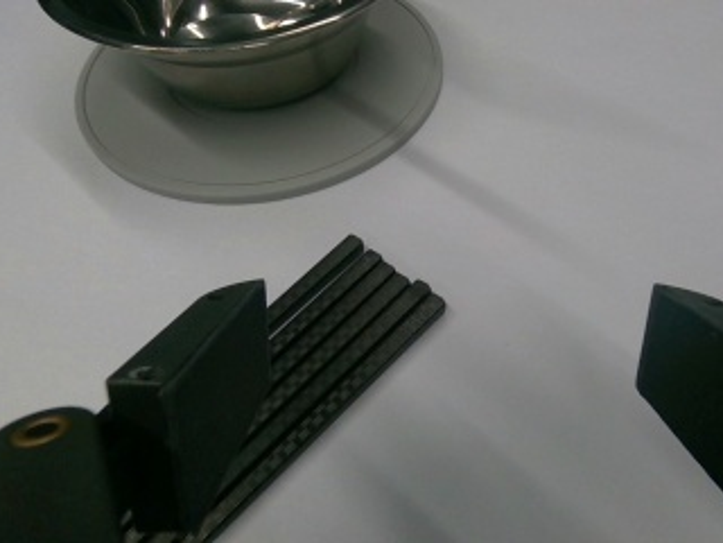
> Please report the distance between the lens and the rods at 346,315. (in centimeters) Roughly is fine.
About 15 cm
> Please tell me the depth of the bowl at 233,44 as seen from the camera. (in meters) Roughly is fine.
About 0.15 m
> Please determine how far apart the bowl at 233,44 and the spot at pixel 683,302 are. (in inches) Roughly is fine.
About 6 in
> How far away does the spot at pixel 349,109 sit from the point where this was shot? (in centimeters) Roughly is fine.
About 20 cm
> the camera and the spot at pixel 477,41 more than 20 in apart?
No
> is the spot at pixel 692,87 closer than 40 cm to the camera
Yes
